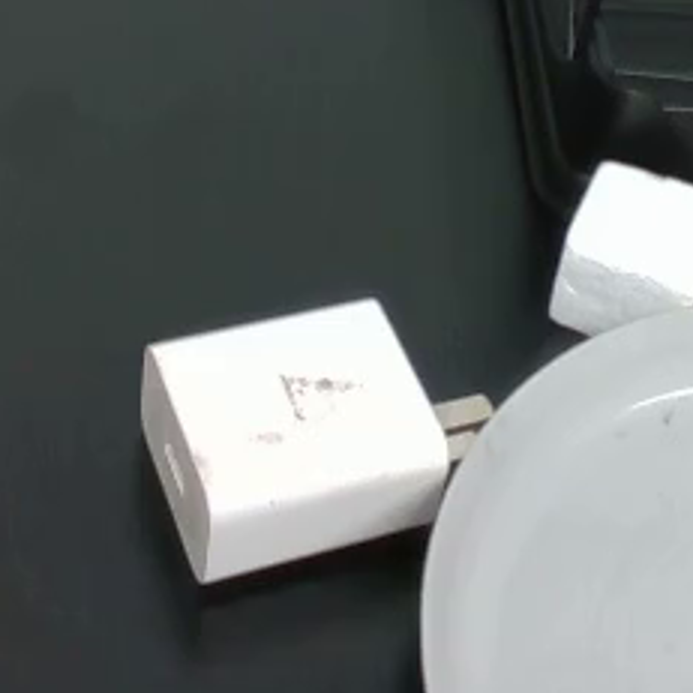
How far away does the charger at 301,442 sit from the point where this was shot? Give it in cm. 37.4 cm
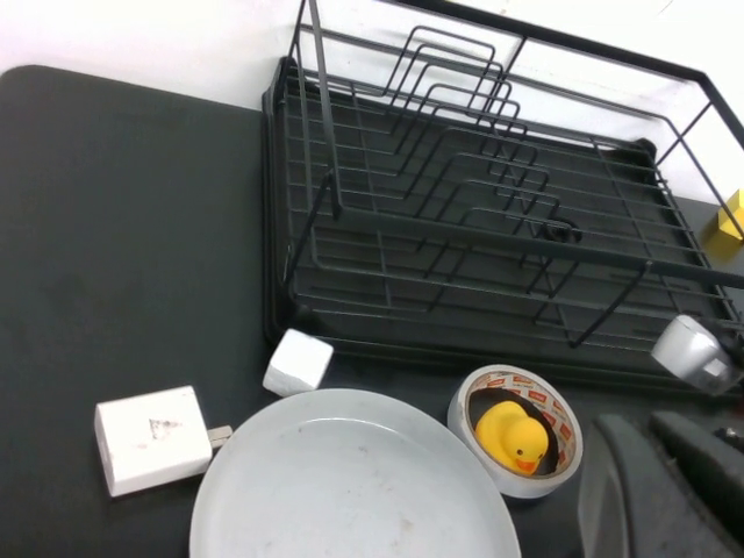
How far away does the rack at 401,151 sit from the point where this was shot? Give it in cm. 68.5 cm
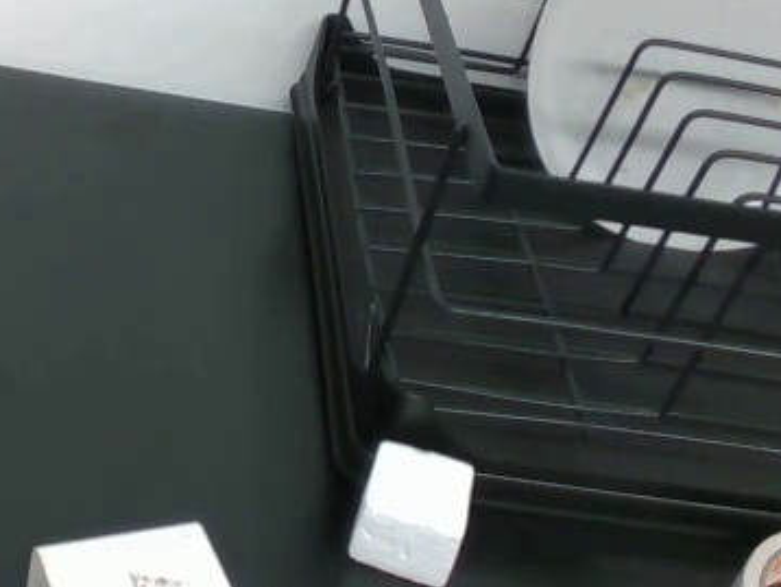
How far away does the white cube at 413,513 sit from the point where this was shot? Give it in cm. 42.3 cm
